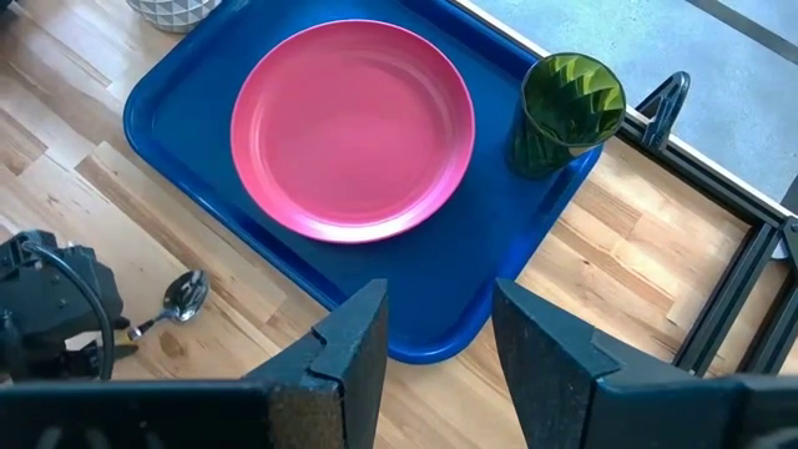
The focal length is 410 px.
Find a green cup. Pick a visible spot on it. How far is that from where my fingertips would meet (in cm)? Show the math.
Where the fingertips would meet: at (446, 294), depth ≈ 10.9 cm
Green cup: at (571, 105), depth ≈ 39.6 cm
Forward = object depth - fingertip depth = 39.6 - 10.9 = 28.7 cm
Right of the fingertips ≈ 15.1 cm
Down from the fingertips ≈ -13.7 cm
Straight-line distance = √(forward² + right² + down²) = √(28.7² + 15.1² + (-13.7)²) = 35.2 cm
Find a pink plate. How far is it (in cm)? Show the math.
Location: (353, 130)
Edge pixels: (232, 131), (474, 131)
Size in the image = 474 - 232 = 242 px
True size ≈ 25.0 cm
Depth = focal length · true size / size in the image = 410 · 25.0 / 242 = 42.4 cm
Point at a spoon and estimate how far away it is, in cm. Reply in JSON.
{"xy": [187, 292], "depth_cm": 40.8}
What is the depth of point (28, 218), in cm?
43.1
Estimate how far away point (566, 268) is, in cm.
42.7
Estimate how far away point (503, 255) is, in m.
0.428
